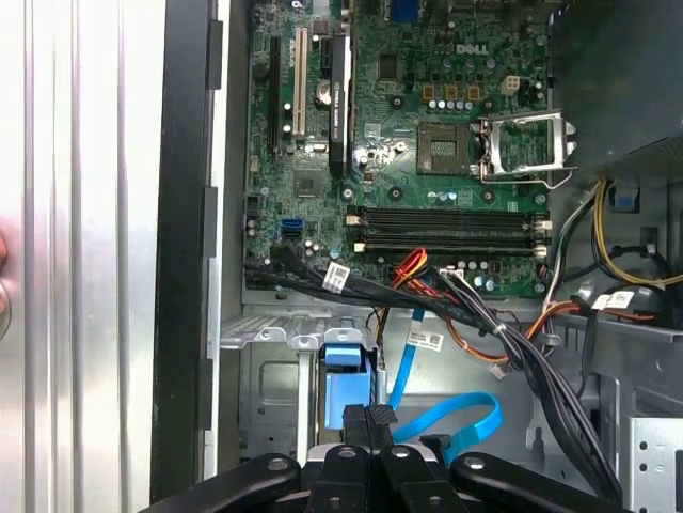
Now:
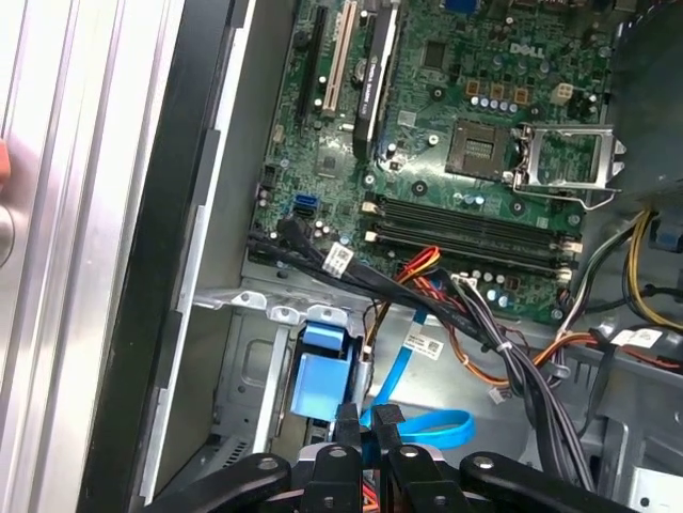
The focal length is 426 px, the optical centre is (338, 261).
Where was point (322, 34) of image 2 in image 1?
[279, 63]
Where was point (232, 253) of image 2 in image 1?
[232, 286]
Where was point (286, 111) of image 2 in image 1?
[258, 141]
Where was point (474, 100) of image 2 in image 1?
[432, 104]
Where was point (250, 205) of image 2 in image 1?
[239, 236]
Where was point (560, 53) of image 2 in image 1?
[502, 48]
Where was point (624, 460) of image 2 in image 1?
[620, 410]
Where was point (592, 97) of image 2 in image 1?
[538, 85]
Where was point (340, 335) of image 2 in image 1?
[358, 350]
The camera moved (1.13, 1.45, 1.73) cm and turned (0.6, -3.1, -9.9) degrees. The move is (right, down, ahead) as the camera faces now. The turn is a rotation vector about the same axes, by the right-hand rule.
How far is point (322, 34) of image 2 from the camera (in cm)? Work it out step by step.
Same point in image 1: (279, 63)
Lens distortion: small
Without the rotation = (279, 63) rotated by (-0.6, 3.1, 9.9) degrees = (337, 64)
Disparity in y = 64 - 34 = 30 px
Pixels from centre = 64 - 261 = -197 px
Depth = (focal length × move down - pixels from centre × move ahead) / disparity = (426 × 1.45 - (-197) × 1.73) / 30 = (617.7 - (-340.81)) / 30 = 958.51 / 30 = 32.0 cm
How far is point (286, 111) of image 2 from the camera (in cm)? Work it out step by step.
Same point in image 1: (258, 141)
Lens distortion: small
Without the rotation = (258, 141) rotated by (-0.6, 3.1, 9.9) degrees = (303, 137)
Disparity in y = 137 - 111 = 26 px
Pixels from centre = 137 - 261 = -124 px
Depth = (focal length × move down - pixels from centre × move ahead) / disparity = (426 × 1.45 - (-124) × 1.73) / 26 = (617.7 - (-214.52)) / 26 = 832.22 / 26 = 32.0 cm
